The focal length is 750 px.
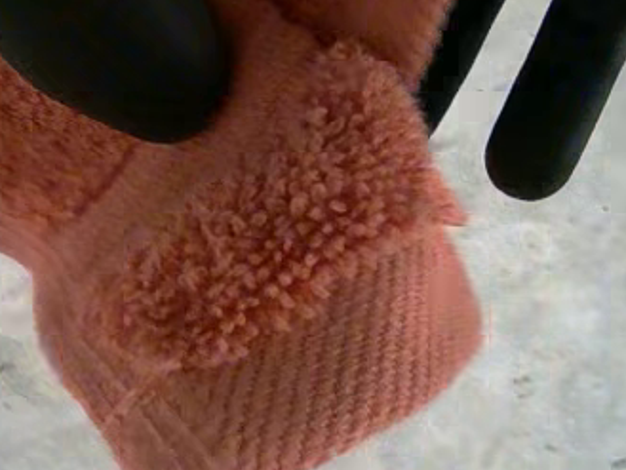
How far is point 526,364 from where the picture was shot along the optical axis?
0.629 metres

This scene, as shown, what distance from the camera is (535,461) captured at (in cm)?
59.7

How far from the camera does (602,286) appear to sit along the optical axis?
69.3 cm

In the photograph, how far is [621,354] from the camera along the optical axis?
0.671 metres

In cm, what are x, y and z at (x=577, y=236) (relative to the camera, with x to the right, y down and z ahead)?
(24.6, 0.1, 70.5)

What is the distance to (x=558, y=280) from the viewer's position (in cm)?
67.5

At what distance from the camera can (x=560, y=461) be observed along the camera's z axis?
606 mm

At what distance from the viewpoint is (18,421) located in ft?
1.515

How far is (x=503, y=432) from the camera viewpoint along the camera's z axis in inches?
23.44

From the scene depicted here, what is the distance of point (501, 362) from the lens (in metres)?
0.620
